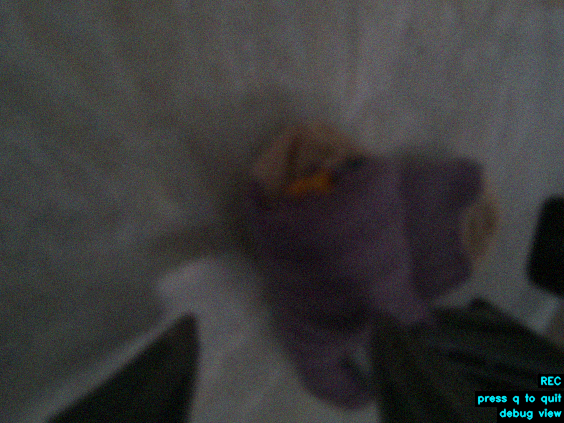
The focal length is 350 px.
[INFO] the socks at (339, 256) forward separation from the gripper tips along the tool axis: 0.3 inches
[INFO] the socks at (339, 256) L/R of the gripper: Right
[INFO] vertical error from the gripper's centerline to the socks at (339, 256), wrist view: Up by 0.8 inches
